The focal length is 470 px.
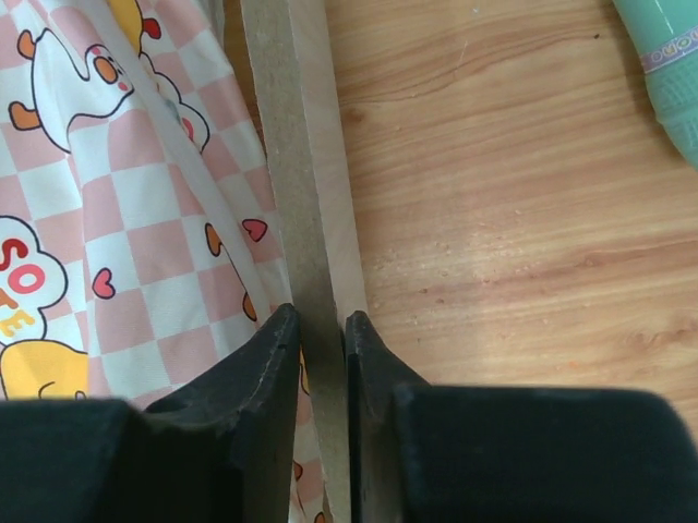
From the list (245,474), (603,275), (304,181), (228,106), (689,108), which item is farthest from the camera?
(603,275)

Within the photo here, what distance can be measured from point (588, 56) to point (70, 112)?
247mm

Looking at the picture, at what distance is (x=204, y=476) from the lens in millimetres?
54

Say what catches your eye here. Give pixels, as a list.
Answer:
- cushion (80, 163)

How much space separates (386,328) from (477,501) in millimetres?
267

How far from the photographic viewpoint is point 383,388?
82 mm

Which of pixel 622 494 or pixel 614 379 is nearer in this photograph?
pixel 622 494

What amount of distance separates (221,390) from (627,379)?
28.8cm

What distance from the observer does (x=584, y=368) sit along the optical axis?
29.0cm

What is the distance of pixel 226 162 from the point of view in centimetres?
16.8

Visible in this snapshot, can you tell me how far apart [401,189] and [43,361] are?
0.193 m

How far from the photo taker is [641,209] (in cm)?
26.5

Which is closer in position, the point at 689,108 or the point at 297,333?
the point at 297,333

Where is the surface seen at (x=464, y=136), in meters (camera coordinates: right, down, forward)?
(0.065, -0.070, 0.263)

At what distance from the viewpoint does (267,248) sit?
0.567 feet

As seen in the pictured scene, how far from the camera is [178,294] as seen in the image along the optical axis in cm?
14.5

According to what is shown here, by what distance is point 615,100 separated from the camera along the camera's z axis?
253mm

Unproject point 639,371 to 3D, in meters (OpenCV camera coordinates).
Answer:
(0.178, 0.067, 0.287)
